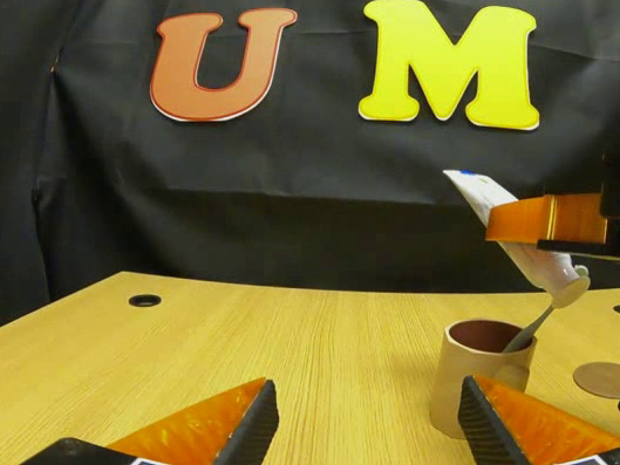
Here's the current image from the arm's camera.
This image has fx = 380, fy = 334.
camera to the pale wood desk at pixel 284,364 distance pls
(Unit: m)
0.378 m
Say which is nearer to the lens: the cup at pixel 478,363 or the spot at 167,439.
the spot at 167,439
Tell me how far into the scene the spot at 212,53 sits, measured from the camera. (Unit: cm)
65.3 cm
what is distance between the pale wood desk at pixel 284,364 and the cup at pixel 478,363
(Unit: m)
0.214 m
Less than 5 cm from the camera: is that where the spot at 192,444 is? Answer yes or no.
no
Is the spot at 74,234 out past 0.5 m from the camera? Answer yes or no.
yes
